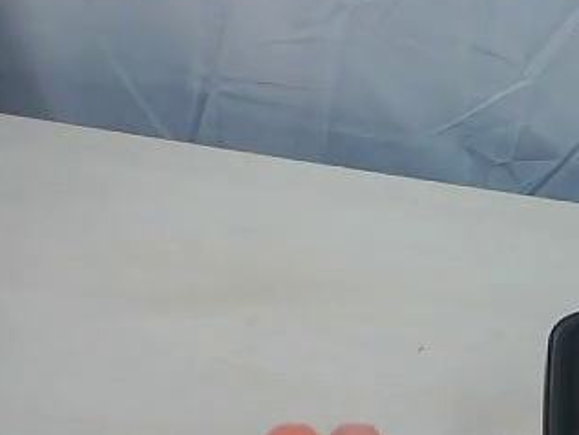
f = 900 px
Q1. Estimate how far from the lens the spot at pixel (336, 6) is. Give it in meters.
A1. Around 0.73 meters.

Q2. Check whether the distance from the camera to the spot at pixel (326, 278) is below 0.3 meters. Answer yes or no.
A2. No.

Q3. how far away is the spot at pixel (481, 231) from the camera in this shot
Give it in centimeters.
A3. Around 64 centimeters.

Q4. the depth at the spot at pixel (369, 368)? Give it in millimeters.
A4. Around 477 millimeters.

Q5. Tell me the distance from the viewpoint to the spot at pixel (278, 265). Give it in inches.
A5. Around 22 inches.

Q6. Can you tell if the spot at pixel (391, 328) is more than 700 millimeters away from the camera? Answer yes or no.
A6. No.

